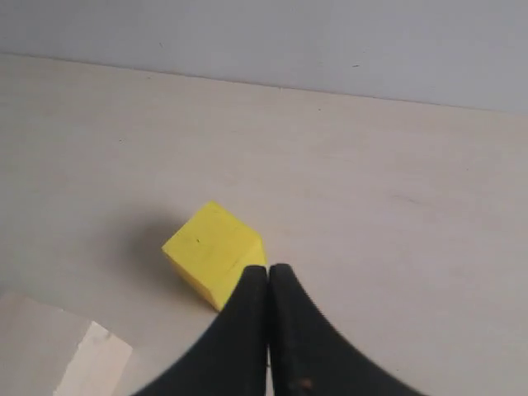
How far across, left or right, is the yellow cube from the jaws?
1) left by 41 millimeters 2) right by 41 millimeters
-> 1)
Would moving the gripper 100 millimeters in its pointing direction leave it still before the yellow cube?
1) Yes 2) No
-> 1)
